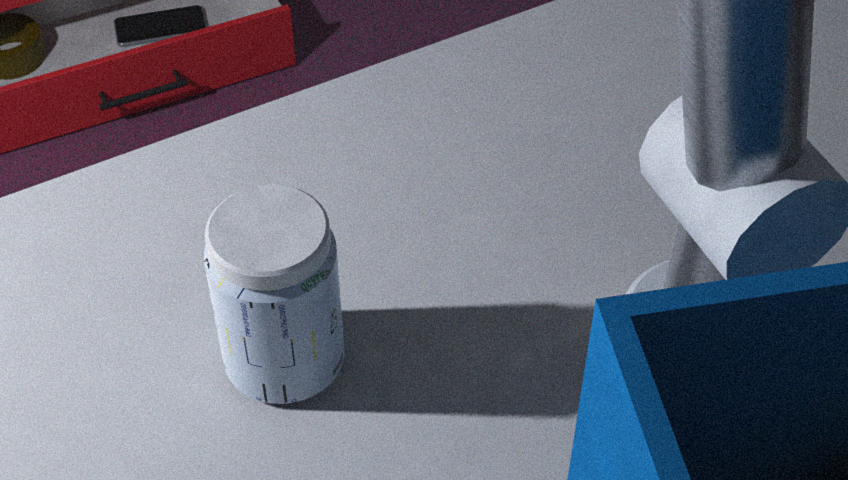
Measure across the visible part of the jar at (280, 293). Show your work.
Real size ~ 7.0 cm
Endpoints: (211, 299), (339, 289)
Size in pixels = sqrt((339 - 211)**2 + (299 - 289)**2) = 128 px
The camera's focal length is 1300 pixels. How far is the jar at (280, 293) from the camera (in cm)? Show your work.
Depth = focal length * real size / size in pixels = 1300 * 7.0 / 128 = 71.1 cm
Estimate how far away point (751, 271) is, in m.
0.657
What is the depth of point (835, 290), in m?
0.537
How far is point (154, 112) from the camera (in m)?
2.044
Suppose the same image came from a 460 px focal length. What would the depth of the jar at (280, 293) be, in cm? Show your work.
Depth = focal length * real size / size in pixels = 460 * 7.0 / 128 = 25.2 cm
